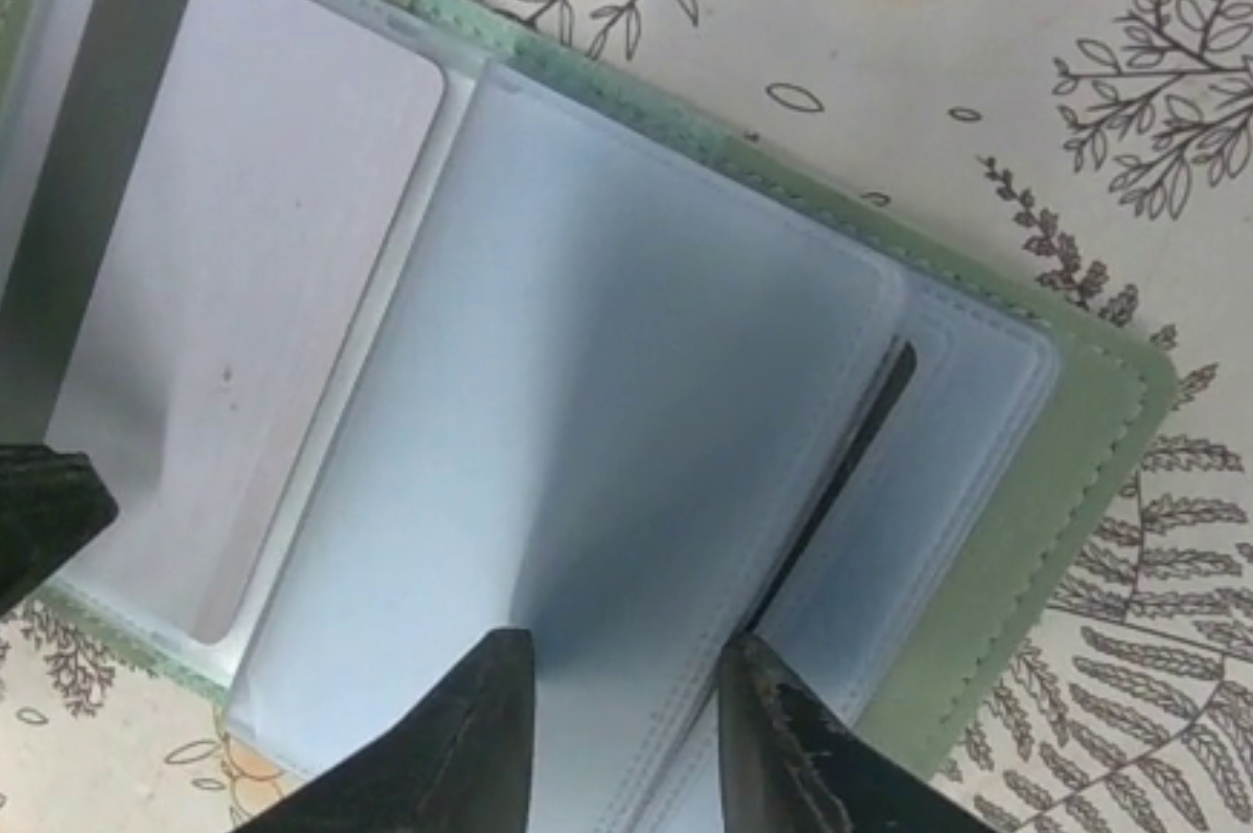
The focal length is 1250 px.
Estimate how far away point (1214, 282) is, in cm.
13.7
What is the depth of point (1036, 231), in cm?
14.1
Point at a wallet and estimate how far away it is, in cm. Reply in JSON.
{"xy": [487, 360], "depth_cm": 15.3}
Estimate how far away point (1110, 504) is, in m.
0.145
